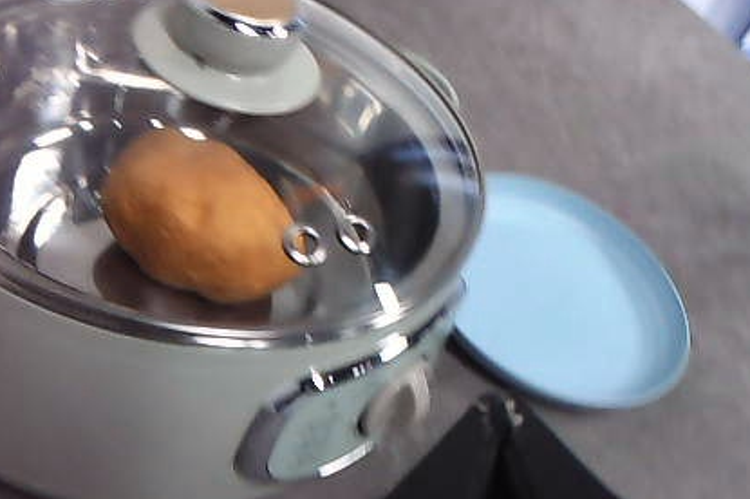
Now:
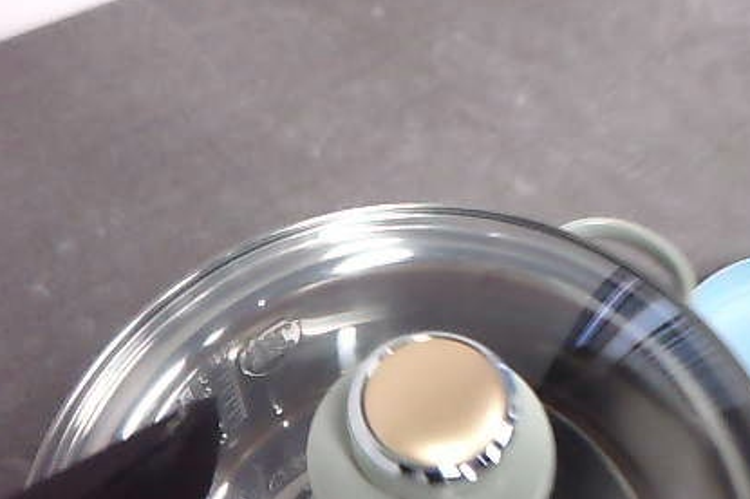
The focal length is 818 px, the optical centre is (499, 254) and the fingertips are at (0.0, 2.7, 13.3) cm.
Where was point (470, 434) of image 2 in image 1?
[260, 20]
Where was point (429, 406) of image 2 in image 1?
out of view
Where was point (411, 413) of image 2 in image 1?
out of view
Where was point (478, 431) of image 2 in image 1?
[269, 21]
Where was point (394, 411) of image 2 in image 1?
out of view
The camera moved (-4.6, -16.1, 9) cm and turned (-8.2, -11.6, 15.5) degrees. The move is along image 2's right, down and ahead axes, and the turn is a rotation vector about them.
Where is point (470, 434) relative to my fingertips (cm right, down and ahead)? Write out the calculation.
Match in image 1: (260, 20)
Lens distortion: small
With the camera's turn undone = (260, 20) rotated by (8.2, 11.6, -15.5) degrees = (355, -46)
Shift in y = -46 - 434 = -480 px
Pixels from centre = -46 - 254 = -300 px
Depth = (focal length × move down - pixels from centre × move ahead) / shift = (818 × (-16.1) - (-300) × 9) / (-480) = (-13169.8 - (-2700)) / (-480) = -10469.8 / (-480) = 21.8 cm
Right of the camera = (x - centre x) × depth / focal length = (470 - 499) × 21.8 / 818 = -0.8 cm
Down from the camera = (y - centre y) × depth / focal length = (434 - 254) × 21.8 / 818 = 4.8 cm
From the fingertips = (right, down, depth) - fingertips = (-0.8, 4.8, 21.8) - (0.0, 2.7, 13.3) = (-0.8, 2.1, 8.5) cm
Between the fingers? no
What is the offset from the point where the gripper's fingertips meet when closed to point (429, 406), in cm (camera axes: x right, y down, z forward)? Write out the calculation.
Match in image 1: out of view, so can't triangulate
Depth by eye ≈ 22.3 cm
Right of the camera = (x - centre x) × depth / focal length = (429 - 499) × 22.3 / 818 = -1.9 cm
Down from the camera = (y - centre y) × depth / focal length = (406 - 254) × 22.3 / 818 = 4.1 cm
From the fingertips = (right, down, depth) - fingertips = (-1.9, 4.1, 22.3) - (0.0, 2.7, 13.3) = (-1.9, 1.4, 9.0) cm
Between the fingers? no
